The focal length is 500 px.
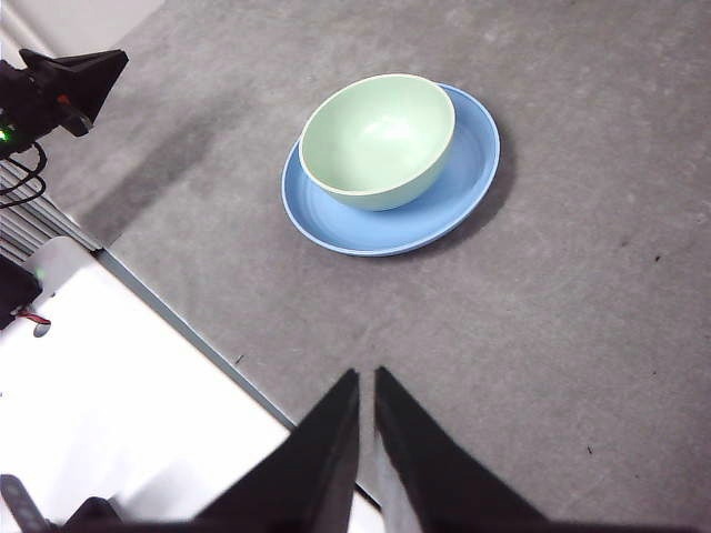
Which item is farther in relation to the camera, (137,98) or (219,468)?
(137,98)

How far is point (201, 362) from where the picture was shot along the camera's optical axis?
0.417m

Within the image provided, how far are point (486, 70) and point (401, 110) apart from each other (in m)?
0.111

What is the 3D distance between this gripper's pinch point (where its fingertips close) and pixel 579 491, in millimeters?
245

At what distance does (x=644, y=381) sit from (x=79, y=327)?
1.540 feet

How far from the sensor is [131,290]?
484mm

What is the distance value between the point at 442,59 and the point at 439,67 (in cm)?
1.2

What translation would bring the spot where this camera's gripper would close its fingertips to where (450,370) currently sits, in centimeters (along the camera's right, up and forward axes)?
(6.1, -4.6, 23.6)

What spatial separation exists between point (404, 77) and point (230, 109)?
238 mm

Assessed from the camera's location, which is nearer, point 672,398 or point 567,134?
point 672,398

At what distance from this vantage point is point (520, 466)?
317mm

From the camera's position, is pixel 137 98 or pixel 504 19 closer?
pixel 504 19

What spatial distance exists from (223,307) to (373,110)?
0.225 metres

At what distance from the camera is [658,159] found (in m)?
0.399

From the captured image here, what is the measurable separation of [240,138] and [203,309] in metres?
0.207

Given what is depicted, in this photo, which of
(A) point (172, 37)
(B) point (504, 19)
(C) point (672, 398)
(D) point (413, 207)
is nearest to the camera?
(C) point (672, 398)

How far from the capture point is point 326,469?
78 millimetres

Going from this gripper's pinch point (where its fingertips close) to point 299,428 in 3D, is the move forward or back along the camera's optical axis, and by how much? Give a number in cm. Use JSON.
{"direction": "back", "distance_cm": 3.1}

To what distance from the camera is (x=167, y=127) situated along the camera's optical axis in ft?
1.959

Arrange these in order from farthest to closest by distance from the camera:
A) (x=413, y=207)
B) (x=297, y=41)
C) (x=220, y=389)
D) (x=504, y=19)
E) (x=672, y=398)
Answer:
(x=297, y=41)
(x=504, y=19)
(x=413, y=207)
(x=220, y=389)
(x=672, y=398)

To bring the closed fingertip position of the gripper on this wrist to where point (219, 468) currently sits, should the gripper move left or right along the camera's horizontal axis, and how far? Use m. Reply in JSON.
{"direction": "left", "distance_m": 0.107}

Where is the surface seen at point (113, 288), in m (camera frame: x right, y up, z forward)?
(-0.241, -0.022, 0.485)

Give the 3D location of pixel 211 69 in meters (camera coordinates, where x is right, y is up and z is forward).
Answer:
(-0.192, 0.246, 0.632)

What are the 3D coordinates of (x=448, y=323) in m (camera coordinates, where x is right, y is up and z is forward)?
(0.063, -0.044, 0.377)

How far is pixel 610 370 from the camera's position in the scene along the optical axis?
1.088 ft

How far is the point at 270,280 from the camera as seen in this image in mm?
444

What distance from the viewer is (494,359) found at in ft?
1.163
